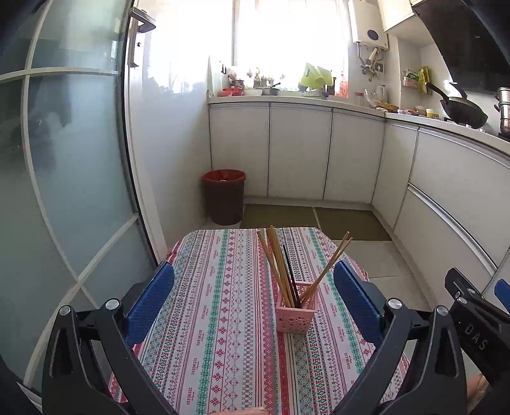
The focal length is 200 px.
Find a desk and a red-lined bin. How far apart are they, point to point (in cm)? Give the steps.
Desk: pixel (204, 319), depth ≈ 40.1 cm
Red-lined bin: pixel (223, 196), depth ≈ 115.4 cm
Difference in the image plane ≈ 33.8 cm
Depth difference = 115.4 - 40.1 = 75.3 cm
Total distance = √(difference in the image plane² + depth difference²) = √(33.8² + 75.3²) = 82.5 cm
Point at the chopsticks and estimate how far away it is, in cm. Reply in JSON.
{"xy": [280, 268], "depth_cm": 36.9}
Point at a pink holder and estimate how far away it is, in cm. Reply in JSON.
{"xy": [296, 314], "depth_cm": 33.0}
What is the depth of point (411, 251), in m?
0.789
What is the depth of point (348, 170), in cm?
126.1
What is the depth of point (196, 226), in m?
1.150
